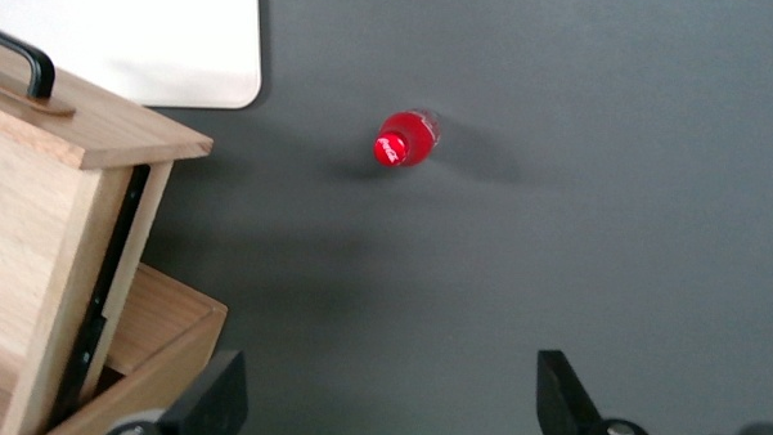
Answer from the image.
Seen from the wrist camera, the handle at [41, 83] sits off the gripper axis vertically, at 103 millimetres up.
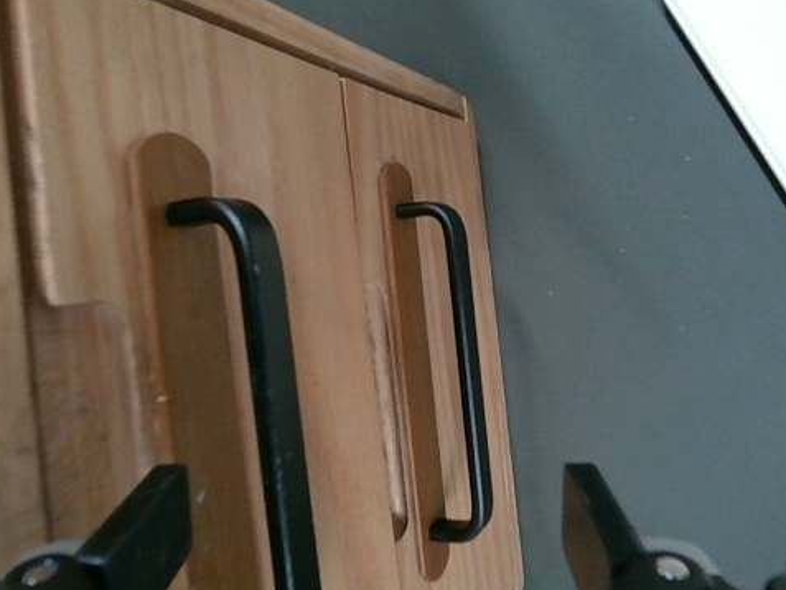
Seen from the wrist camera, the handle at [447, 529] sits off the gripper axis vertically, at 103 millimetres down.
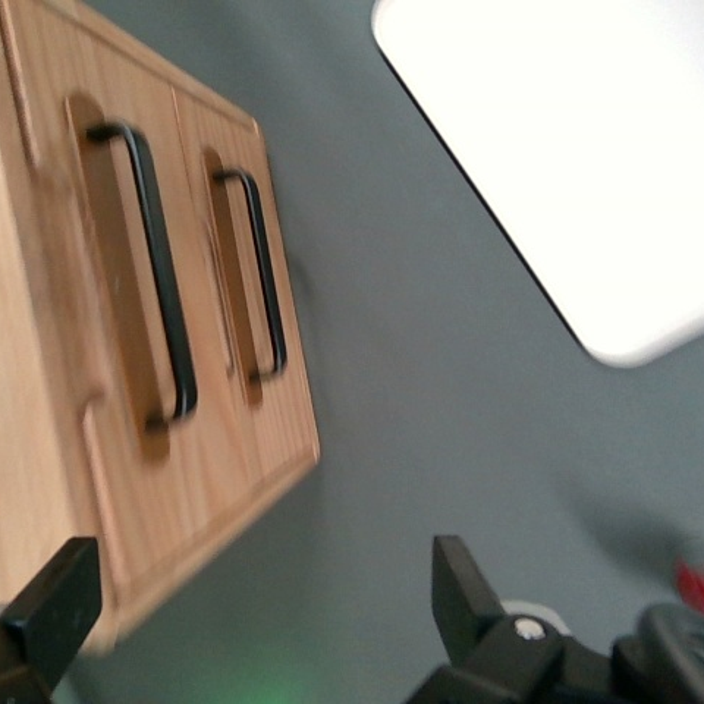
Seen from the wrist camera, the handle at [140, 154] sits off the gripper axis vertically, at 138 millimetres up.
